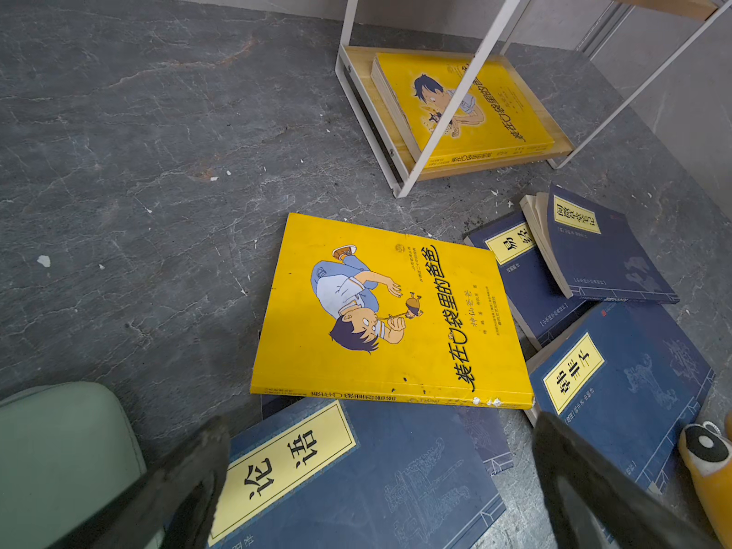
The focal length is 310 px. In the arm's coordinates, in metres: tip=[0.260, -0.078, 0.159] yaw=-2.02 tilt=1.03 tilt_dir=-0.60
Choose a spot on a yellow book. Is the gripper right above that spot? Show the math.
Yellow book: at (387, 321)
Going straight down, the gripper lands at: (329, 451)
Gap right in the image ≈ 0.038 m
Gap up in the image ≈ 0.084 m
Image right, in the arm's axes = (cos(yaw), sin(yaw)) = (cos(-2.02), sin(-2.02)) = (-0.434, -0.901)
Image up, in the arm's axes = (-sin(yaw), cos(yaw)) = (0.901, -0.434)
Move = gap right × image right + gap up × image up = 0.038 × (-0.434, -0.901) + 0.084 × (0.901, -0.434) = (0.059, -0.071) m
Target = tip + move = (0.260, -0.078) + (0.059, -0.071) = (0.319, -0.149) m
Distance to move = √(0.059² + (-0.071)²) = 0.092 m
Lined up (within 0.02 m)? 0.092 ≥ 0.02, so no
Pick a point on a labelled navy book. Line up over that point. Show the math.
Labelled navy book: at (600, 266)
Going straight down, the gripper lands at: (329, 451)
Gap right in the image ≈ 0.300 m
Gap up in the image ≈ 0.175 m
Image right, in the arm's axes = (cos(yaw), sin(yaw)) = (cos(-2.02), sin(-2.02)) = (-0.434, -0.901)
Image up, in the arm's axes = (-sin(yaw), cos(yaw)) = (0.901, -0.434)
Move = gap right × image right + gap up × image up = 0.300 × (-0.434, -0.901) + 0.175 × (0.901, -0.434) = (0.027, -0.346) m
Target = tip + move = (0.260, -0.078) + (0.027, -0.346) = (0.287, -0.424) m
Distance to move = √(0.027² + (-0.346)²) = 0.347 m
Lined up before moving (within 0.02 m)? 0.347 ≥ 0.02, so no
